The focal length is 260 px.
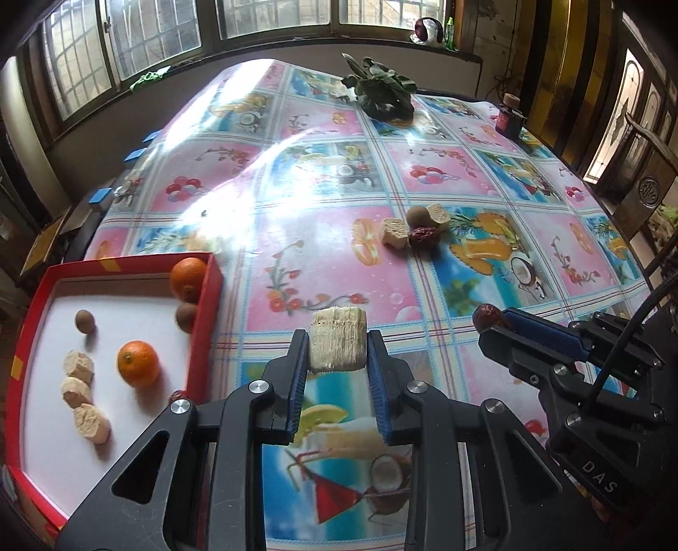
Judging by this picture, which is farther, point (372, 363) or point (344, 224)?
point (344, 224)

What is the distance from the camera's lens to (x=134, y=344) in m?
0.132

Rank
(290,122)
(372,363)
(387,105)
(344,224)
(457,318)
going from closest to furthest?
(372,363)
(457,318)
(344,224)
(290,122)
(387,105)

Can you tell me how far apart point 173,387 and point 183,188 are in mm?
235

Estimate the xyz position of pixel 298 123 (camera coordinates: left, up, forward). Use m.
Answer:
(0.060, 0.247, 0.365)

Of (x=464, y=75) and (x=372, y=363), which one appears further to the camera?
(x=464, y=75)

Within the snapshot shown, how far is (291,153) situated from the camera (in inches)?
12.36

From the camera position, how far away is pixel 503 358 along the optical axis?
0.108m

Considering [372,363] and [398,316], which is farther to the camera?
[398,316]

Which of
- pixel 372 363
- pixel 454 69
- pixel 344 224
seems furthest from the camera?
pixel 454 69

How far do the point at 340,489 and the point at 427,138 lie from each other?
43.5 cm

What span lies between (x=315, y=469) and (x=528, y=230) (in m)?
0.305

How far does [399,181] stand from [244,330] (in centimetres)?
22.1

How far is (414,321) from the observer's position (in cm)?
17.8

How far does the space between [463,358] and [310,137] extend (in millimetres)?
341

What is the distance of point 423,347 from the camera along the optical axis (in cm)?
16.6

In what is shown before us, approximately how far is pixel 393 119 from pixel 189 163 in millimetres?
337

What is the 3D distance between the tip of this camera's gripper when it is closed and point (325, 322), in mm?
23

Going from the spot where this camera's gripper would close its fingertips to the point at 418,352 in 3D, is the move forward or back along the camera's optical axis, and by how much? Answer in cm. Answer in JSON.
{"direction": "forward", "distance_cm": 3.4}

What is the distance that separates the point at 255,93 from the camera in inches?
14.10

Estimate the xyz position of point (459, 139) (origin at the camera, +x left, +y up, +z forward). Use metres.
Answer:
(-0.203, 0.226, 0.353)

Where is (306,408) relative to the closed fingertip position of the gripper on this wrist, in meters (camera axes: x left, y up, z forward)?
(0.018, -0.046, 0.015)

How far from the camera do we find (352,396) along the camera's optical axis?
0.150 meters

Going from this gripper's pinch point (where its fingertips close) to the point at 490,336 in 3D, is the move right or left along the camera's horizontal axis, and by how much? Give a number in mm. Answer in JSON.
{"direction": "right", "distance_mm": 79}

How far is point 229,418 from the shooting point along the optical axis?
0.207 feet

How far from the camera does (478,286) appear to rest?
19.5cm

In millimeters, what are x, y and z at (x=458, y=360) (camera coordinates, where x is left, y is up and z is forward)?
(-85, -58, 160)
